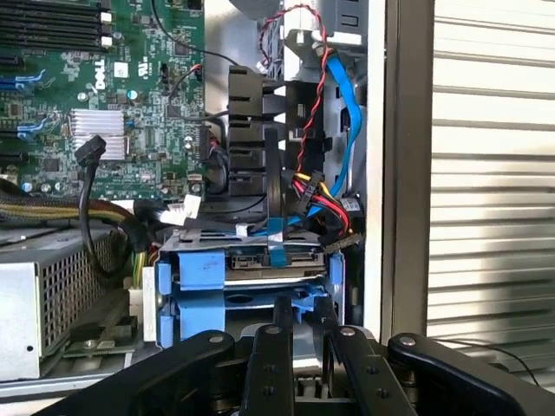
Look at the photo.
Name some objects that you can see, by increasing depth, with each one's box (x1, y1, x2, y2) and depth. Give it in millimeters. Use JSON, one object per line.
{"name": "blue flat cable", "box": [254, 56, 362, 236], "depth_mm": 220}
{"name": "black power cable", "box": [78, 162, 131, 284], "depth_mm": 246}
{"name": "silver heat sink", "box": [71, 109, 127, 160], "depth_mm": 303}
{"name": "black power cable", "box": [168, 66, 229, 133], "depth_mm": 305}
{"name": "green motherboard", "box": [0, 0, 205, 200], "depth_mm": 307}
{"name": "black power cable", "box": [206, 112, 228, 148], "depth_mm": 337}
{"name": "black power cable", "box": [206, 153, 229, 195], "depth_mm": 338}

